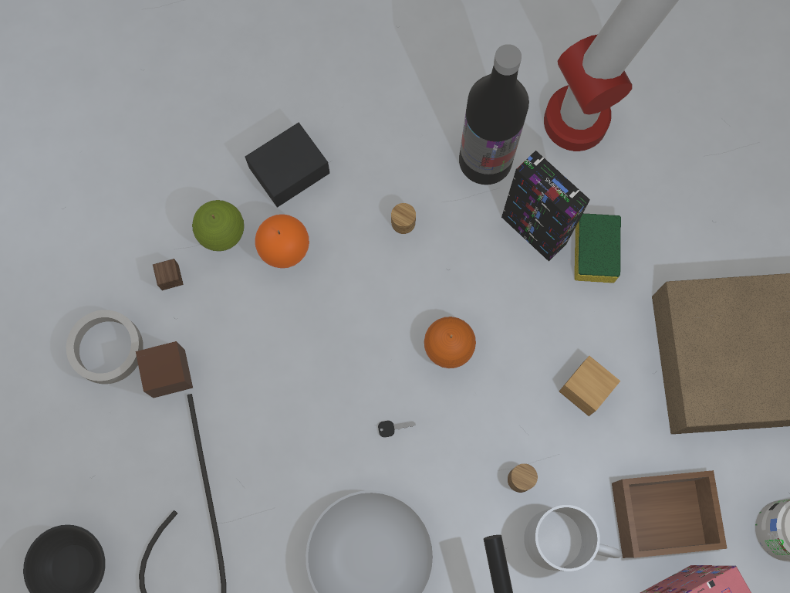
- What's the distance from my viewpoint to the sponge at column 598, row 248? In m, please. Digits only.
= 1.35
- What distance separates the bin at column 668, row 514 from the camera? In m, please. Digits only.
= 1.29
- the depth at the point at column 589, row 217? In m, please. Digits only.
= 1.36
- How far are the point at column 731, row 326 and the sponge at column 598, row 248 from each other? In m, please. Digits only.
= 0.20
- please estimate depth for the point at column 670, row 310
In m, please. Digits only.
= 1.29
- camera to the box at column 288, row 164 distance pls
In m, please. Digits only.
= 1.37
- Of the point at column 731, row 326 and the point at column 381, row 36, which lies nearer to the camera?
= point at column 731, row 326
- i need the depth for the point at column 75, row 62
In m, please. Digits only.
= 1.46
